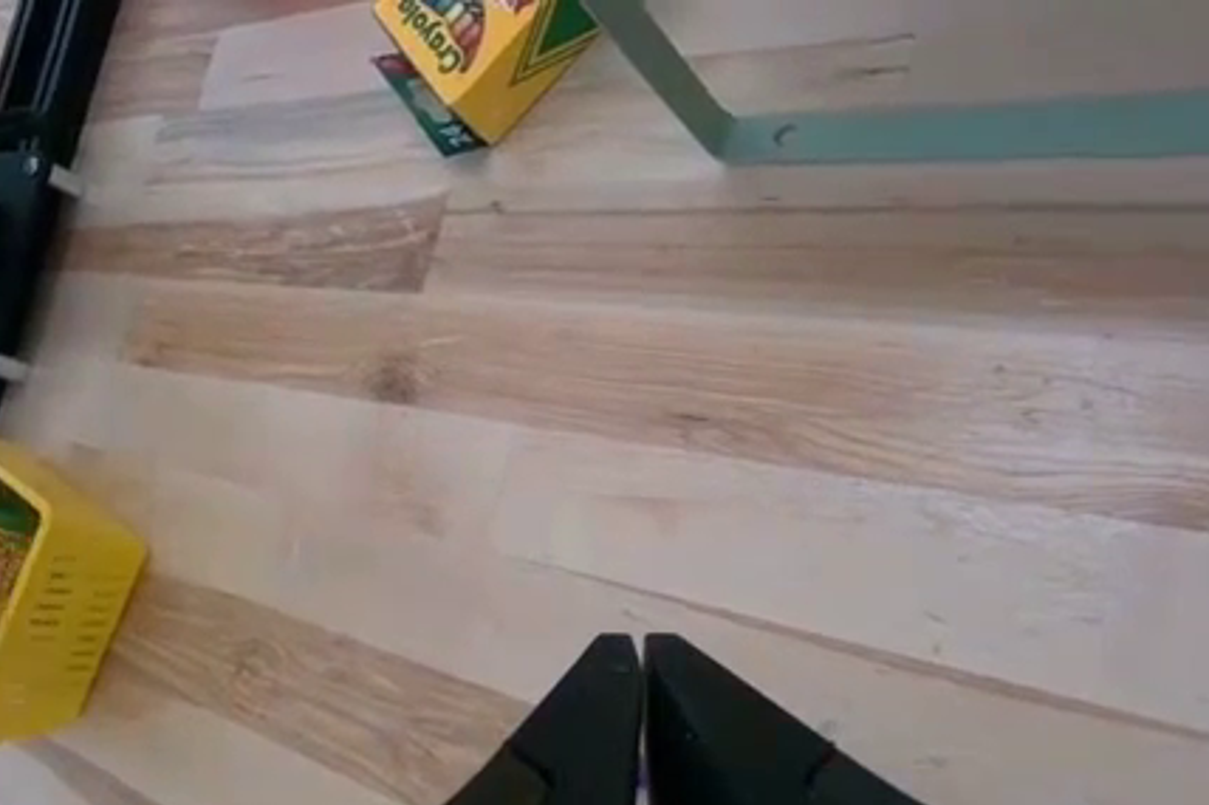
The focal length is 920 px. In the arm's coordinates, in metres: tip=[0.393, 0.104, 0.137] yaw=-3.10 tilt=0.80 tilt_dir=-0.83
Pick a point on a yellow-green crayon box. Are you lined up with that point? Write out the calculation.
Yellow-green crayon box: at (490, 52)
Going straight down, the gripper lands at: (919, 695)
Error right in the image ≈ -0.117 m
Error up in the image ≈ 0.219 m
Image right, in the arm's axes = (cos(yaw), sin(yaw)) = (cos(-3.10), sin(-3.10)) = (-0.999, -0.042)
Image up, in the arm's axes = (-sin(yaw), cos(yaw)) = (0.042, -0.999)
Move = error right · image right + error up · image up = -0.117 · (-0.999, -0.042) + 0.219 · (0.042, -0.999) = (0.126, -0.214) m
Goal = tip + move = (0.393, 0.104) + (0.126, -0.214) = (0.519, -0.110) m
Distance to move = √(0.126² + (-0.214)²) = 0.248 m
Lined up (within 0.02 m)? 0.248 ≥ 0.02, so no
